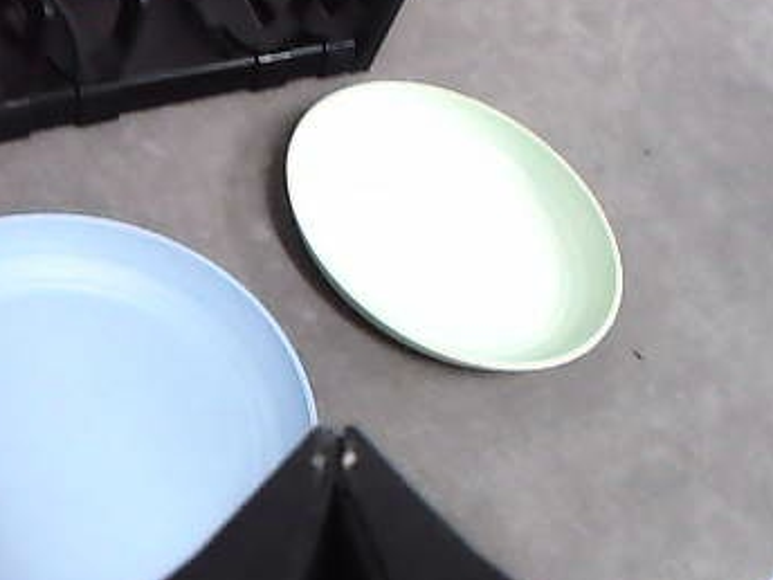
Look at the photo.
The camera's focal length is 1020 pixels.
Tell me which way, left or right, the TCP should go for the blue plate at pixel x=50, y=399. Answer: left
please estimate depth for the blue plate
A rough figure will do. Answer: approximately 0.42 m
